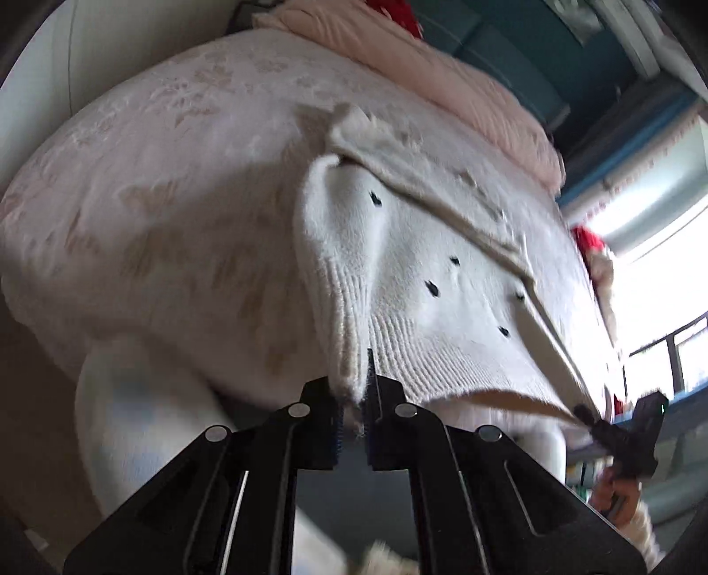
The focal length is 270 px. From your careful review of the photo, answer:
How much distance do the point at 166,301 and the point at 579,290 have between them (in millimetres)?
1202

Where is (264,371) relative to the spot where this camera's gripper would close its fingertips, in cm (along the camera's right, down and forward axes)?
(-7.1, 3.2, 7.5)

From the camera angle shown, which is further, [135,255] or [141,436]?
[135,255]

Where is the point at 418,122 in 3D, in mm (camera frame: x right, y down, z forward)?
(181, -459, 640)

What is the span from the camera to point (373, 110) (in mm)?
539

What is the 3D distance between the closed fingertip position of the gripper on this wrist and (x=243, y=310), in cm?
12.9

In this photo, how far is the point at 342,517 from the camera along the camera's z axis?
18.1 cm

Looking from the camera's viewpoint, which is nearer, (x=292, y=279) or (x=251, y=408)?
(x=251, y=408)

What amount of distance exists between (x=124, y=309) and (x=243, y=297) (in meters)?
0.109

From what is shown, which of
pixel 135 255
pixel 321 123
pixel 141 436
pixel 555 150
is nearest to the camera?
pixel 141 436

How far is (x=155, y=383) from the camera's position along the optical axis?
16.1cm

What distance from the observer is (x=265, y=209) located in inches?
10.78

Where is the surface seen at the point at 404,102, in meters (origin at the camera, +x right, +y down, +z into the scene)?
(0.159, -0.574, 0.688)

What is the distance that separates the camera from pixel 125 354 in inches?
6.11

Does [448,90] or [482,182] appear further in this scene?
[448,90]

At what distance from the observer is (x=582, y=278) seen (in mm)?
913

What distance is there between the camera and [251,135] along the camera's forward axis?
31.4 centimetres

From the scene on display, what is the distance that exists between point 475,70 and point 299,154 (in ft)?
4.532

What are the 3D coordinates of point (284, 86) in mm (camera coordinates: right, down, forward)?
(-135, -402, 419)

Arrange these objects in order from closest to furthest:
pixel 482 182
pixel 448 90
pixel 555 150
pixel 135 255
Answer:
pixel 135 255
pixel 482 182
pixel 448 90
pixel 555 150

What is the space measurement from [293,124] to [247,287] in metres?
0.295

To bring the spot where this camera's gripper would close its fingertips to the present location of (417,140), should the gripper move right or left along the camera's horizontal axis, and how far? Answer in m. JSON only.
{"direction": "right", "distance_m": 0.154}

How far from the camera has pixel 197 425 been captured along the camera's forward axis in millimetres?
165

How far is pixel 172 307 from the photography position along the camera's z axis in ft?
0.614

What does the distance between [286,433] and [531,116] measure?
1.868 metres

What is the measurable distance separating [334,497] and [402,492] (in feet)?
0.245

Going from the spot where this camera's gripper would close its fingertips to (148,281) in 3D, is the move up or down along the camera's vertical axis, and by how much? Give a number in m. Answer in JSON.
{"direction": "up", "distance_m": 0.041}
